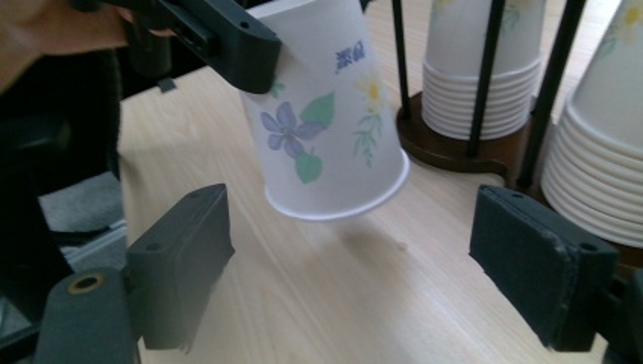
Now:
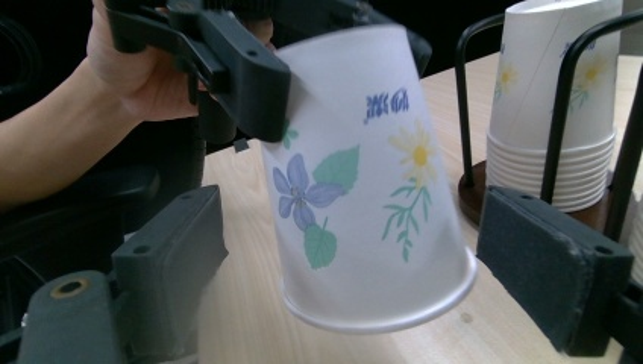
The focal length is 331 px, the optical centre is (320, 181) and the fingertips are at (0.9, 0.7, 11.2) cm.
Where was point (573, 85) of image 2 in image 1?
[506, 6]
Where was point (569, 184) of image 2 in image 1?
[497, 110]
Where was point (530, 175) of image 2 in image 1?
[462, 103]
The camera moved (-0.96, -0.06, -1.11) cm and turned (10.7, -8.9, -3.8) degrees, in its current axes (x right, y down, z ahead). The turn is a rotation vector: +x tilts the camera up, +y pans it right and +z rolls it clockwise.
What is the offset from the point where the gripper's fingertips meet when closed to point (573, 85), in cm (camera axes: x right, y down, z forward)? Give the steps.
Same point in image 1: (506, 6)
Lens distortion: small
With the camera's turn undone = (506, 6) rotated by (-10.7, 8.9, 3.8) degrees = (572, 79)
Disparity in y = 79 − 85 = -6 px, too small to triangulate
Depth by eye ≈ 17.8 cm
Right of the camera ≈ 13.8 cm
Down from the camera ≈ -5.2 cm
Offset = (right, down, depth) − fingertips = (13.8, -5.2, 17.8) − (0.9, 0.7, 11.2) = (12.9, -5.9, 6.6) cm
Would closing now pinch that exact spot? no
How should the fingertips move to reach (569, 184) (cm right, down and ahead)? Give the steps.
Same point in image 1: (497, 110)
Lens distortion: small
With the camera's turn undone = (497, 110) rotated by (-10.7, 8.9, 3.8) degrees = (568, 183)
Disparity in x = 568 − 569 = -1 px, too small to triangulate
Depth by eye ≈ 20.2 cm
Right of the camera ≈ 15.4 cm
Down from the camera ≈ 0.2 cm
Offset = (right, down, depth) − fingertips = (15.4, 0.2, 20.2) − (0.9, 0.7, 11.2) = (14.5, -0.5, 9.0) cm
Would closing now pinch that exact spot? no
